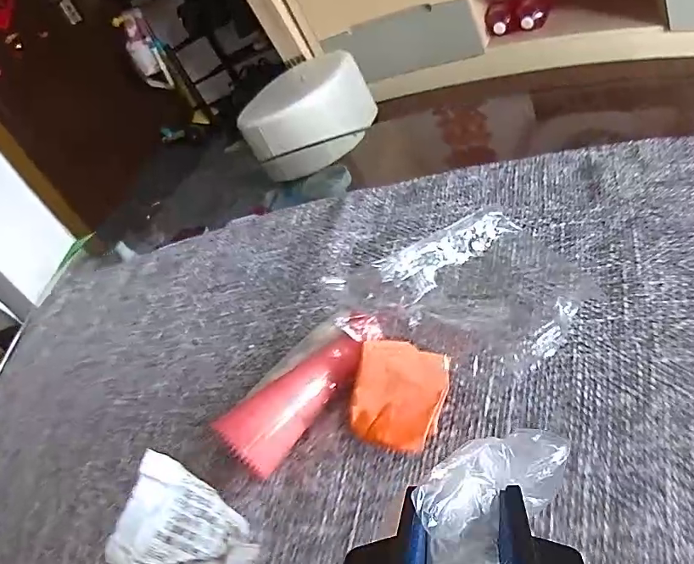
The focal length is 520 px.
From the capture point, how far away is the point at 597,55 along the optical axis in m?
1.211

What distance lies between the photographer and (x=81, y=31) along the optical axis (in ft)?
6.655

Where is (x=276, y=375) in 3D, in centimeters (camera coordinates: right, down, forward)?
(-3.8, 4.8, 27.5)

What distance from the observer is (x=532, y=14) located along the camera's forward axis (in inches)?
50.90

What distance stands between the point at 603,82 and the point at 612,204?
108.0cm

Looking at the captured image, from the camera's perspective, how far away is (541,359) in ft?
0.723

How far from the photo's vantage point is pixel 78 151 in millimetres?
1953

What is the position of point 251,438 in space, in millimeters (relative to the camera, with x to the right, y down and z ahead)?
(-45, 70, 230)

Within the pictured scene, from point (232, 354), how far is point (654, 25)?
53.62 inches

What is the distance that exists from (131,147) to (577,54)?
186.4cm

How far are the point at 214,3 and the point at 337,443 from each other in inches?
78.59

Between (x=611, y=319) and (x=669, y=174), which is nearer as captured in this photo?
(x=611, y=319)

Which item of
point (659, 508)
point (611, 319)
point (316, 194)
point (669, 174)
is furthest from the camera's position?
point (316, 194)

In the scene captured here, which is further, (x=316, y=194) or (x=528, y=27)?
(x=528, y=27)

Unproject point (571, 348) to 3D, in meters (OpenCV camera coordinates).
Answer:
(0.099, 0.028, 0.217)

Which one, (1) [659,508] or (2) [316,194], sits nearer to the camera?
(1) [659,508]

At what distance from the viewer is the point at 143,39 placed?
192.4 centimetres

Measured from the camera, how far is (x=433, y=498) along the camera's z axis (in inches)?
4.38

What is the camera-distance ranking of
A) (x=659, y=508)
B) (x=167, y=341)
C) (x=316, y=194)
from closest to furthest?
1. (x=659, y=508)
2. (x=167, y=341)
3. (x=316, y=194)

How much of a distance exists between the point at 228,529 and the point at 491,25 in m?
1.518

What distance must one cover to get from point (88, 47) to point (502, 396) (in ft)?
8.341

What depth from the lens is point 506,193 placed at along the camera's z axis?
0.315 metres

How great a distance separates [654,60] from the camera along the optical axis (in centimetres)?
113.0
